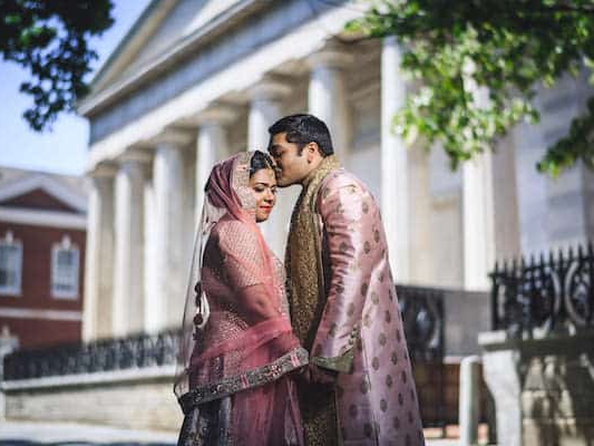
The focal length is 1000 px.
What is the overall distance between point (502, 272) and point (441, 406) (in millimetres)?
4284

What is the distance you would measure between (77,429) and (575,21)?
15.9 metres

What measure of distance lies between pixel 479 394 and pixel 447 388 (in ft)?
4.88

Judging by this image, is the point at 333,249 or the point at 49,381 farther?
the point at 49,381

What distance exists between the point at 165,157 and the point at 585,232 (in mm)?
17627

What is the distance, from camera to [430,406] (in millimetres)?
16219

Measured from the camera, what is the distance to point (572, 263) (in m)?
11.9

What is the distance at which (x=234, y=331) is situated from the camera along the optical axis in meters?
5.30

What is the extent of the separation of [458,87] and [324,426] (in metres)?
7.52

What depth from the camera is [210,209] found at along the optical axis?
5.59 metres

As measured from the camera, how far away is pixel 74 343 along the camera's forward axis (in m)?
31.1

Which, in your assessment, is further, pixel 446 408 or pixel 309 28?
pixel 309 28

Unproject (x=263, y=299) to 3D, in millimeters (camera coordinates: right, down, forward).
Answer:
(-174, 398, 5236)

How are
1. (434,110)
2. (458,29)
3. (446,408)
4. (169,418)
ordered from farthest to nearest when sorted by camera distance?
(169,418) > (446,408) > (434,110) > (458,29)

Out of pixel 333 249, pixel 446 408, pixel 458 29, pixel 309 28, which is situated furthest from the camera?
pixel 309 28

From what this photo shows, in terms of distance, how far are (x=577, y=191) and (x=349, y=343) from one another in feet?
56.4

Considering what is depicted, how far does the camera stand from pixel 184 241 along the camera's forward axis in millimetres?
39596

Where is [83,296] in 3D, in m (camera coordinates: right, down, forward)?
(-10.73, 3.66, 50.39)

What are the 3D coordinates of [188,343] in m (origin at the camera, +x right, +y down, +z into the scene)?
(-0.59, 0.67, 5.53)

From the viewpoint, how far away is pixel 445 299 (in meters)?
17.9

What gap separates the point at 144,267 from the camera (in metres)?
39.4

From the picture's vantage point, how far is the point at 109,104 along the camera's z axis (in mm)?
38177
